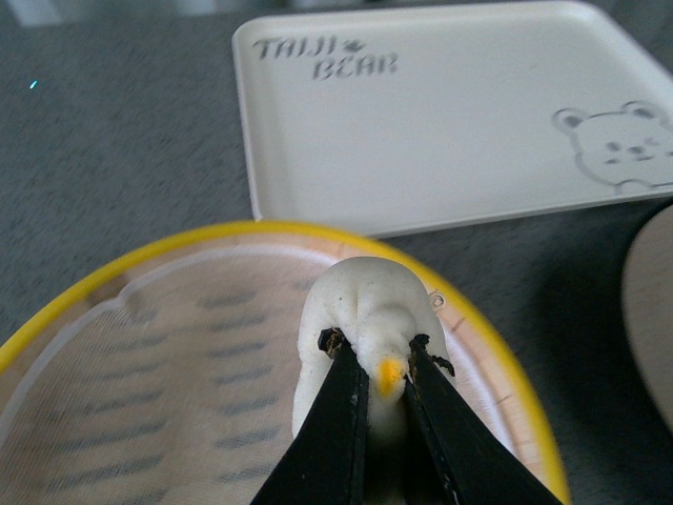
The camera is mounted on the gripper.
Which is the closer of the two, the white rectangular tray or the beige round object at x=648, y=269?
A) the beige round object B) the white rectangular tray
A

